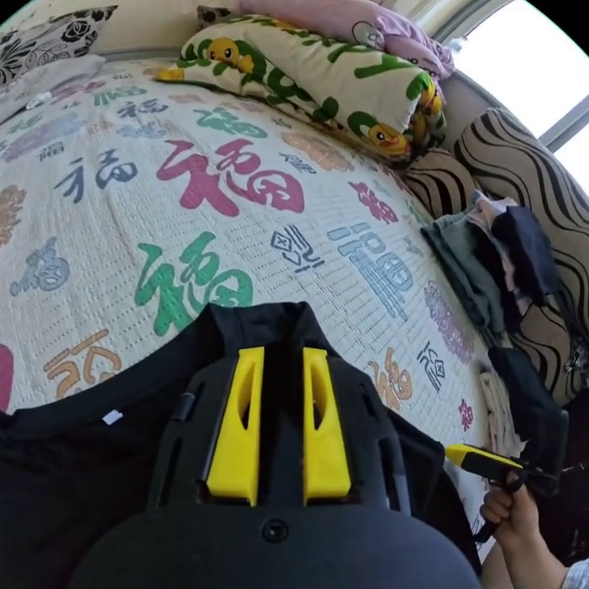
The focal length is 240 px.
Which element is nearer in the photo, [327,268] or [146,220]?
[146,220]

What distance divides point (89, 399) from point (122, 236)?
159mm

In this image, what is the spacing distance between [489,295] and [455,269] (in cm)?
10.3

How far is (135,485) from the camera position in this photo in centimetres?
10.2

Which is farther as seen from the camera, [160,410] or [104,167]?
[104,167]

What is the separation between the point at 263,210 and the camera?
305 millimetres

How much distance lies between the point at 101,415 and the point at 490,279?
0.712 metres

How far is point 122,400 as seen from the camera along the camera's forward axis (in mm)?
130

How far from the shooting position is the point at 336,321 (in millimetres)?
259

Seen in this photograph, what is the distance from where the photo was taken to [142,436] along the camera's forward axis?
12.3cm

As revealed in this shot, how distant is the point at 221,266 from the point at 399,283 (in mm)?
275

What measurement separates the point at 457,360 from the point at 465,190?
619mm

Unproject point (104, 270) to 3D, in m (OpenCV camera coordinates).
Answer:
(-0.172, -0.030, 0.177)

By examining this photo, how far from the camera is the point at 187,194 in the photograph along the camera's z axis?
267 millimetres

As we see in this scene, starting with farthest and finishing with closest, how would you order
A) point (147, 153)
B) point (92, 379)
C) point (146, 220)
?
point (147, 153), point (146, 220), point (92, 379)

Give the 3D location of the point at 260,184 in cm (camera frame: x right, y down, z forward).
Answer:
(-4.8, -16.5, 33.8)

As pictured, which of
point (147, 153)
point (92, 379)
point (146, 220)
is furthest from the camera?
point (147, 153)

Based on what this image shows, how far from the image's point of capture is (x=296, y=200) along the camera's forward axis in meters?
0.353

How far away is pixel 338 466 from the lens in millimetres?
57

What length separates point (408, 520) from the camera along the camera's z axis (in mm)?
37

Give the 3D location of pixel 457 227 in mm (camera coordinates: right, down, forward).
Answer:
(386, -176, 491)

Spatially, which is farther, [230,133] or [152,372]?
[230,133]

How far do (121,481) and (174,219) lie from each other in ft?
0.819
